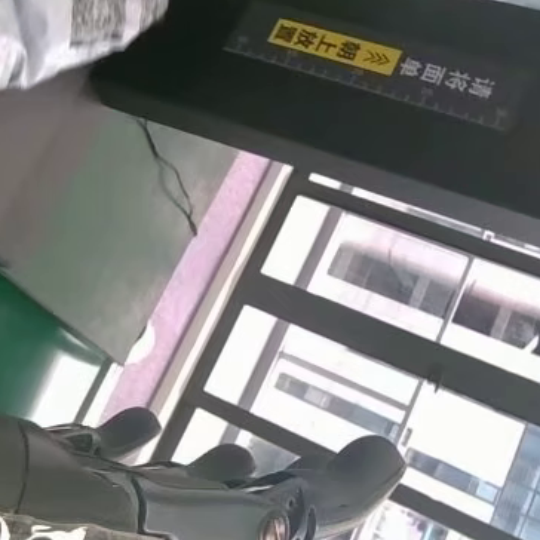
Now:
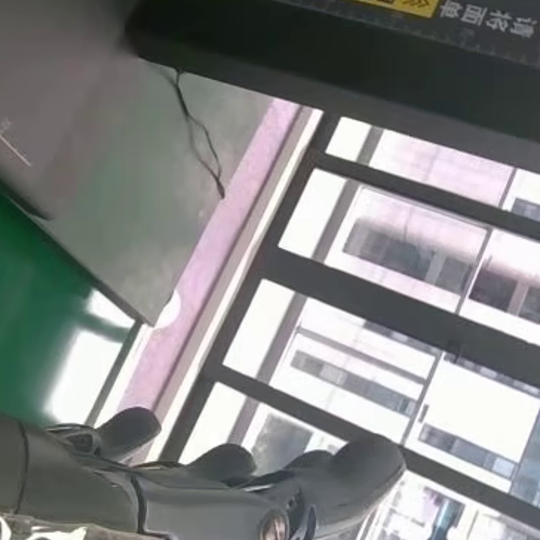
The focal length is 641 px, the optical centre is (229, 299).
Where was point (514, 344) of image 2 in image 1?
[493, 372]
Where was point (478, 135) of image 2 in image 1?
[438, 195]
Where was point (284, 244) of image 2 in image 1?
[266, 269]
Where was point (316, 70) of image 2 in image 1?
[281, 126]
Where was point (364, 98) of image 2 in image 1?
[328, 156]
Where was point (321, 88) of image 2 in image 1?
[286, 144]
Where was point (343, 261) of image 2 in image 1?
[327, 286]
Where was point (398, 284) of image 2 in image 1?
[382, 308]
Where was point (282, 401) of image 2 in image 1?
[263, 427]
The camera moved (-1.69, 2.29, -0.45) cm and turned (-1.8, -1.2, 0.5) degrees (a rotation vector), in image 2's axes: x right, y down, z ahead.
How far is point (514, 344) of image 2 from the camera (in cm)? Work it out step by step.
In image 1: (493, 372)
Lens distortion: small
With the camera's turn undone = (493, 372) rotated by (1.8, 1.2, -0.5) degrees = (509, 350)
Parallax in y = 350 - 344 = 6 px, too small to triangulate
Estimated depth ≈ 278.9 cm
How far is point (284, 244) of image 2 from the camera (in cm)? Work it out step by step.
In image 1: (266, 269)
Lens distortion: small
With the camera's turn undone = (266, 269) rotated by (1.8, 1.2, -0.5) degrees = (279, 248)
Parallax in x = 279 - 284 = -5 px, too small to triangulate
Estimated depth ≈ 324.7 cm
